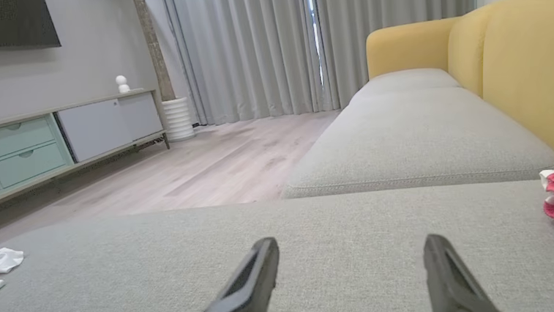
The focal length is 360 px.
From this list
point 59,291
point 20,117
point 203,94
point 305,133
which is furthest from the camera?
point 203,94

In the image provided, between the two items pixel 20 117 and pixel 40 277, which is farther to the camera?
pixel 20 117

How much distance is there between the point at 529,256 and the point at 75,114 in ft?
8.914

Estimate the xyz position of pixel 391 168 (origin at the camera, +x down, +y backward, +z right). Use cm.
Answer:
(2.1, -65.9, 21.3)

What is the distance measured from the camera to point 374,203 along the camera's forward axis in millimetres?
439

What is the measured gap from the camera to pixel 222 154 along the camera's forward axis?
2737 millimetres

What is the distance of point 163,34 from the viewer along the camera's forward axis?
13.650ft

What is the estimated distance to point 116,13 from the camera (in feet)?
11.712

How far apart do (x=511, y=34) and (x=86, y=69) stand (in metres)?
3.016

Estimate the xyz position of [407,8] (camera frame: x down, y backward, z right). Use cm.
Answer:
(-137.9, -345.9, 122.6)

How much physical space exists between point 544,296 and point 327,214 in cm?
24.9

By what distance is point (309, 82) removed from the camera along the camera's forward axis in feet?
12.891

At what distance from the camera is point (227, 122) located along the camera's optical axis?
4.325 m

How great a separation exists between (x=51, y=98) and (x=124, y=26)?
1083mm

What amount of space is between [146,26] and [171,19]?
76.5 centimetres

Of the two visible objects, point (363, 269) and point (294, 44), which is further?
point (294, 44)

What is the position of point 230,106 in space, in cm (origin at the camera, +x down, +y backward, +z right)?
(-52.4, -427.3, -48.3)

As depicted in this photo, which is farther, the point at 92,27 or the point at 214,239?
the point at 92,27

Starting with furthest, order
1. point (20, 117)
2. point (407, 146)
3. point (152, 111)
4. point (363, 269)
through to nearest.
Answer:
point (152, 111), point (20, 117), point (407, 146), point (363, 269)

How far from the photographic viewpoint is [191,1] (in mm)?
4109

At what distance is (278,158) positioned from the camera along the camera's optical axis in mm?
2351

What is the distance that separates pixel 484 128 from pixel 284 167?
1425mm

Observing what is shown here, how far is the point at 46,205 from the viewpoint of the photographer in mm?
2308
